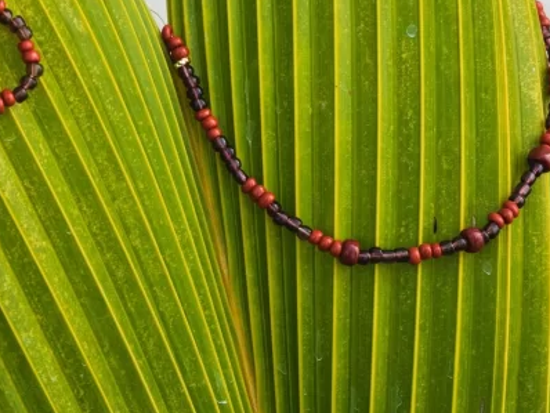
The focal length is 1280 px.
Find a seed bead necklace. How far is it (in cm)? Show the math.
Position in the image: (350, 245)
Endpoints: (217, 154), (549, 170)
Span in pixels = √((549 - 217)² + (170 - 154)²) = 332 px
Actual span ≈ 9.7 cm
Depth = focal length · actual span / span in pixels = 1280 · 9.7 / 332 = 37.4 cm
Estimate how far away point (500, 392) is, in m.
0.378
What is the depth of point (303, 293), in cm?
37.9
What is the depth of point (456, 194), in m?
0.381
